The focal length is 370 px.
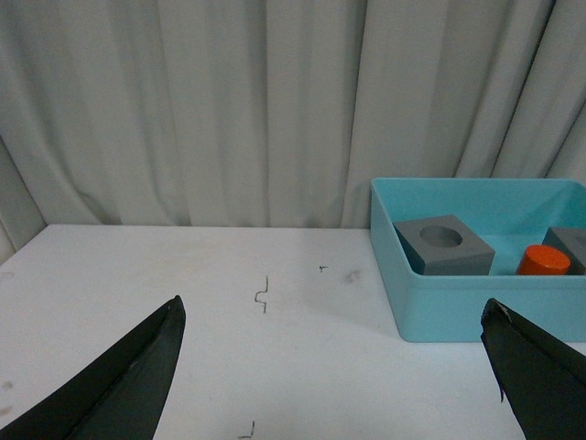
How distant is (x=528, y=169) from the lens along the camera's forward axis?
548 mm

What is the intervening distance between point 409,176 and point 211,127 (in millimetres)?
302

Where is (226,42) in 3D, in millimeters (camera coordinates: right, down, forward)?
(-84, -231, 460)

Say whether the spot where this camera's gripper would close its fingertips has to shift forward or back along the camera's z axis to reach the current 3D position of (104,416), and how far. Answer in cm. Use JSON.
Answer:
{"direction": "back", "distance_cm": 3.6}

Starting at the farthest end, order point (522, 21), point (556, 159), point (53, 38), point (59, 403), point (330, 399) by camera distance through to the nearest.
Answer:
1. point (556, 159)
2. point (53, 38)
3. point (522, 21)
4. point (330, 399)
5. point (59, 403)

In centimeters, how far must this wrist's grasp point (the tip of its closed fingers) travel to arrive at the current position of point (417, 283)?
28.7

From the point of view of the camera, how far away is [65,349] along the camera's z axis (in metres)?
0.417

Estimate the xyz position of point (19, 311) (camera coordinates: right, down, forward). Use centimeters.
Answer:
(-35.5, 11.1, 47.1)

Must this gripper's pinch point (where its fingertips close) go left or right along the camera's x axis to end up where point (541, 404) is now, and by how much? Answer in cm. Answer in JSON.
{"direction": "right", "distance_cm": 4.6}

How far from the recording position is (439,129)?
1.722ft

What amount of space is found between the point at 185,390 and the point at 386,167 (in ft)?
1.305

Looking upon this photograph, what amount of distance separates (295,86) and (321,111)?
0.049 metres

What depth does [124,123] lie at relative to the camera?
20.26 inches

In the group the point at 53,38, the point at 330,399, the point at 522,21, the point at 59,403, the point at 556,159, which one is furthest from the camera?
the point at 556,159

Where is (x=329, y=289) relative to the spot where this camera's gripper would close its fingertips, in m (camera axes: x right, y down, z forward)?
(0.041, 0.065, 0.393)

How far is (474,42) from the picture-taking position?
0.460m

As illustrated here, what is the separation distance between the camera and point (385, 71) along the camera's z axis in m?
0.460

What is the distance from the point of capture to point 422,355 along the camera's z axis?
402mm

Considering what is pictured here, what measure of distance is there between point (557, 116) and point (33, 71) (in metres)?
0.717

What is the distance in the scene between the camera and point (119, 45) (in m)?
0.459

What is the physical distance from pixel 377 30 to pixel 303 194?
0.252m

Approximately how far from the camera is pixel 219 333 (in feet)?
1.419

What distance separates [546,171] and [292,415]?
1.700 feet

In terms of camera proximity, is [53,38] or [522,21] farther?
[53,38]

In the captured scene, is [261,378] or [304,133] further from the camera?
[304,133]

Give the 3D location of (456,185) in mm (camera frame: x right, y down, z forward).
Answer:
(250, -61, 556)

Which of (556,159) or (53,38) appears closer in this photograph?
(53,38)
